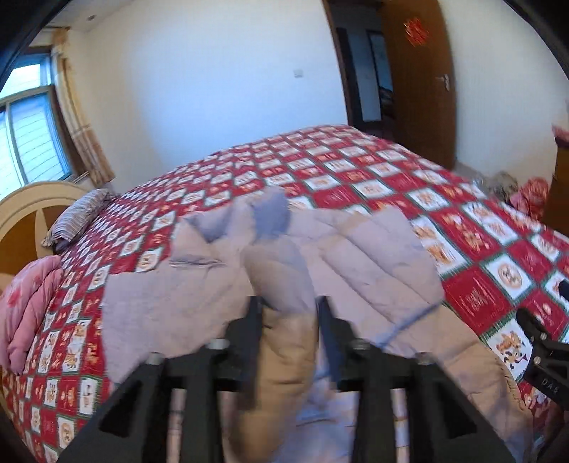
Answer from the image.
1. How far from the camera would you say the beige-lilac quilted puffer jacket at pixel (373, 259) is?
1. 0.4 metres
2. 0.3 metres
2.
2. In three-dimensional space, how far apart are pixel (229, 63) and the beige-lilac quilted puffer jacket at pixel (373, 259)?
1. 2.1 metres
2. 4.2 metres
1.
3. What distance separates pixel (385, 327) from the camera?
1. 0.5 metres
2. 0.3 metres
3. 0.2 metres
3.
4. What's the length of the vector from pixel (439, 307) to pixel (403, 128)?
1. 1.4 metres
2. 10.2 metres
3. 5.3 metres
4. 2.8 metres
4.
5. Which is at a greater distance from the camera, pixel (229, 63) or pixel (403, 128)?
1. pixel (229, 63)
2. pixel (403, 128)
2.
